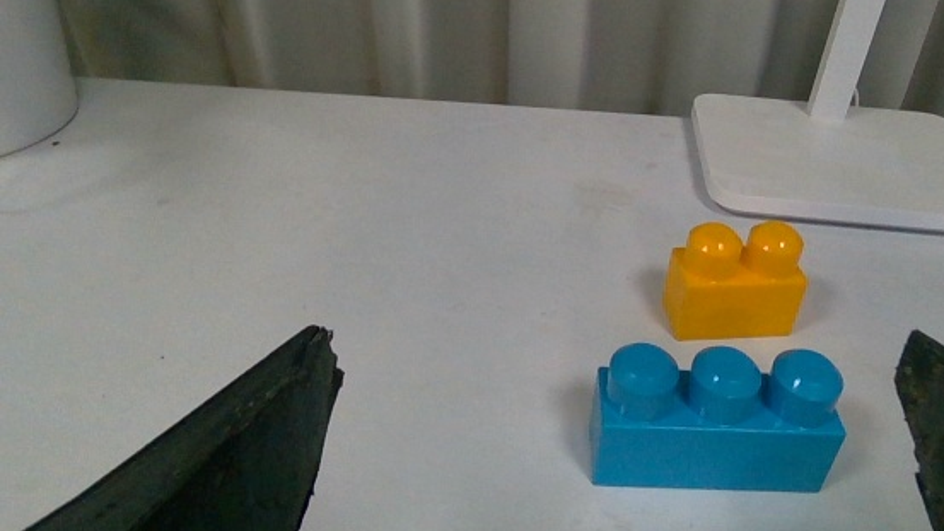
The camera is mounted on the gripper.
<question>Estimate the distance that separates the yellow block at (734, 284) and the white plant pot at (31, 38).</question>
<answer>496 mm</answer>
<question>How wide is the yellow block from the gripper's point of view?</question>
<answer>70 mm</answer>
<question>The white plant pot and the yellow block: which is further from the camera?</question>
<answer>the white plant pot</answer>
